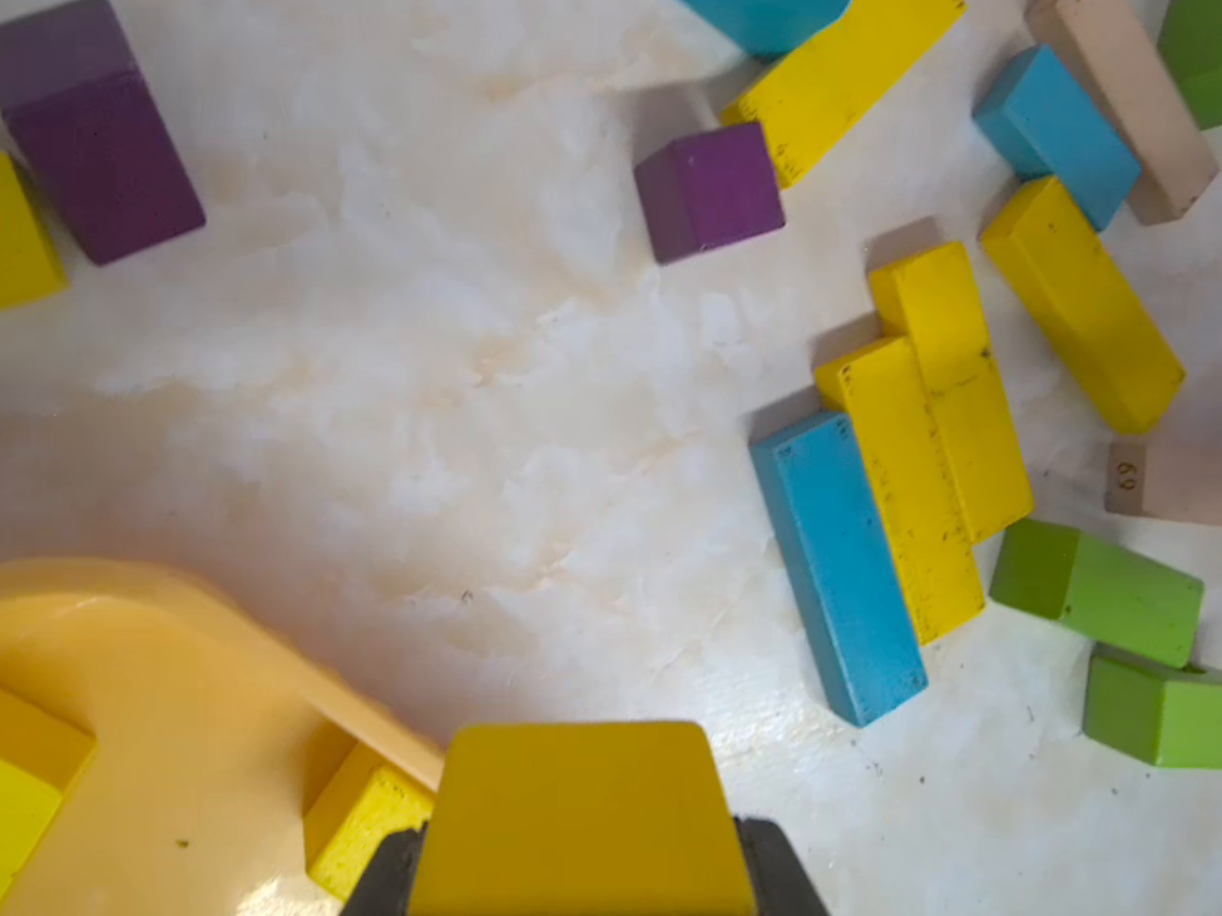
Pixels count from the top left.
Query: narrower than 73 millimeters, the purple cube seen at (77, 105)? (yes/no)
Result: Yes
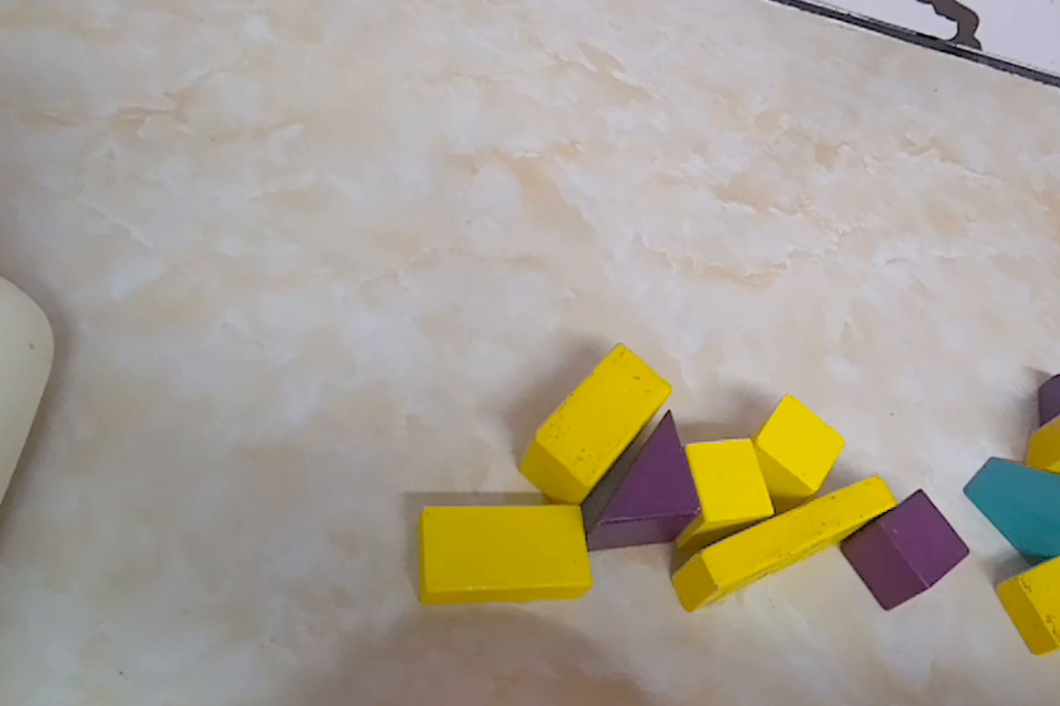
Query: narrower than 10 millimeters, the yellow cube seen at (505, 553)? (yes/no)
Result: No
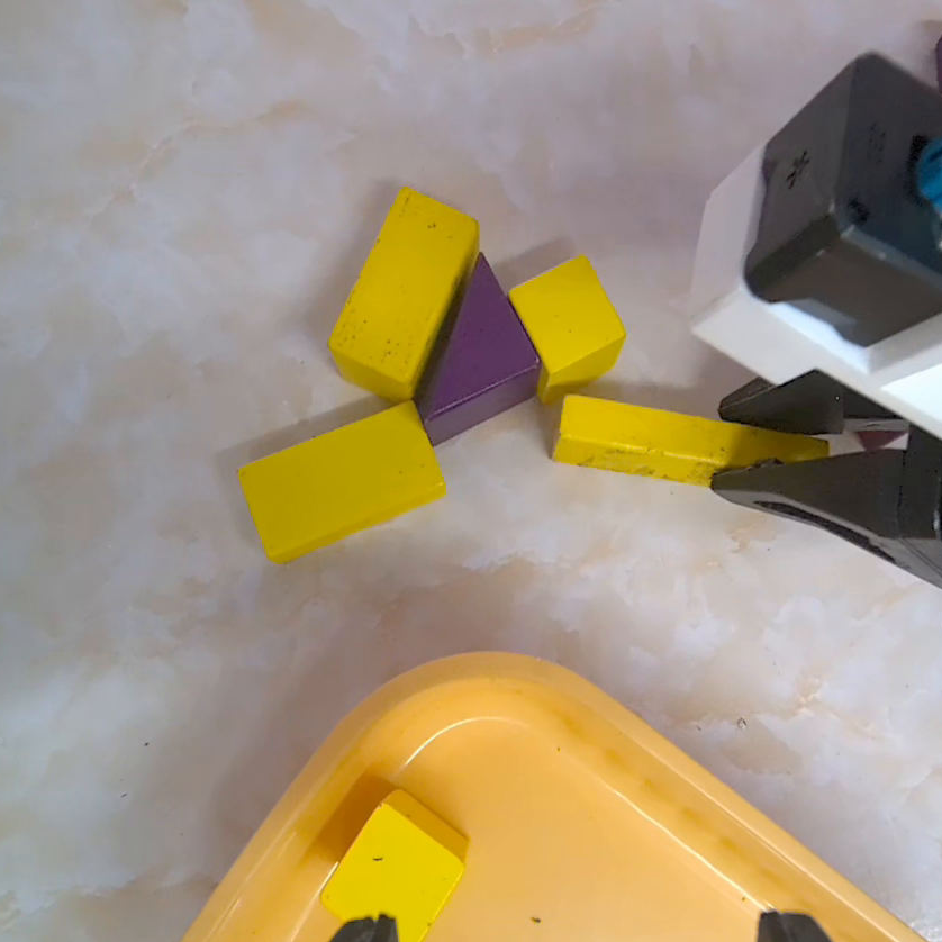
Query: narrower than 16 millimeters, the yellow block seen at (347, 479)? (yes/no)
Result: No
